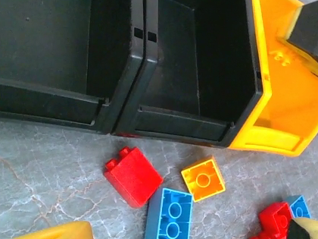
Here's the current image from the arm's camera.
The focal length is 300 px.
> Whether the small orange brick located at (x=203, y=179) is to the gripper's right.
yes
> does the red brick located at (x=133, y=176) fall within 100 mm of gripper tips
no
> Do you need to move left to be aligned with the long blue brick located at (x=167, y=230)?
yes
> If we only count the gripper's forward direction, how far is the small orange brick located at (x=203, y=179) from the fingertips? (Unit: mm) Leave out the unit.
160
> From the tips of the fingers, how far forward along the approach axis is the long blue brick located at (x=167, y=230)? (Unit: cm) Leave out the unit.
11.4
